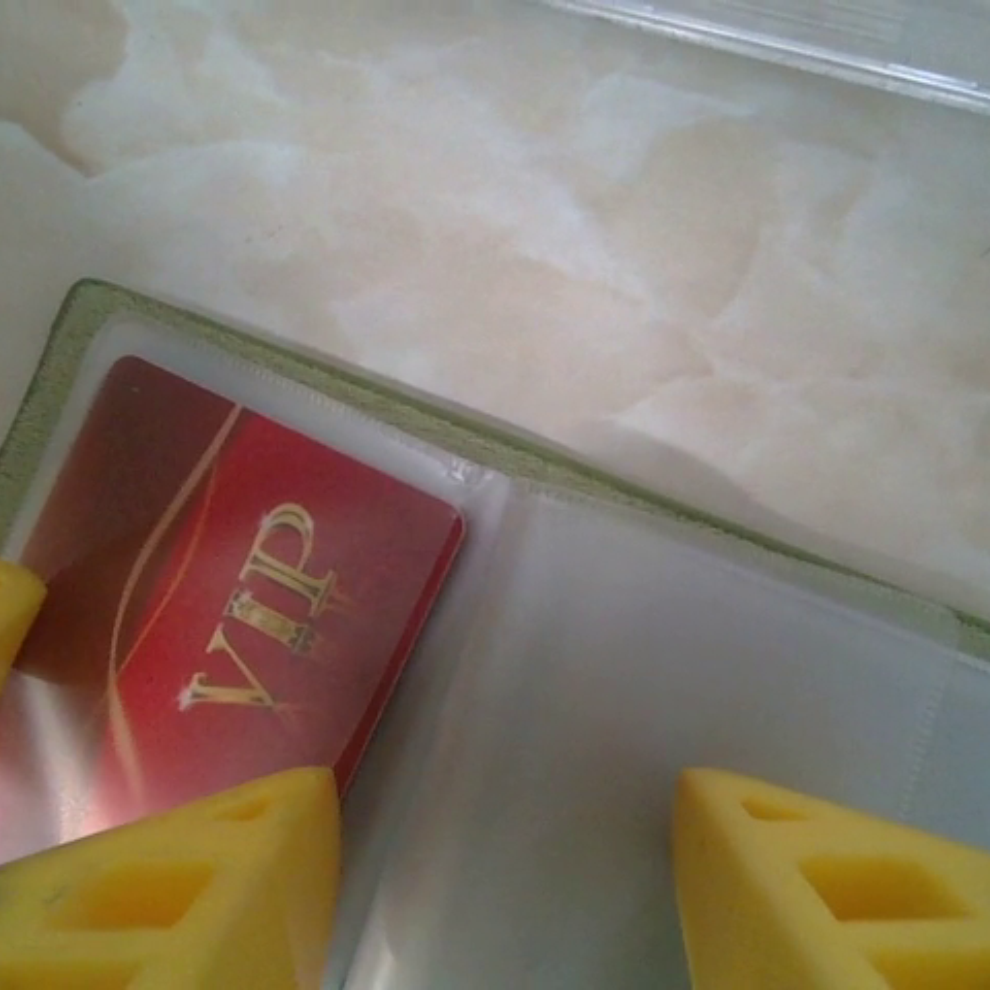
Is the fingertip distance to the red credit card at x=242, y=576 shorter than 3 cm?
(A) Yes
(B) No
B
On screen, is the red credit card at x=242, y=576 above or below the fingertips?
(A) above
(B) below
A
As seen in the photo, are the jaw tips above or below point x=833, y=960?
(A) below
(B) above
B
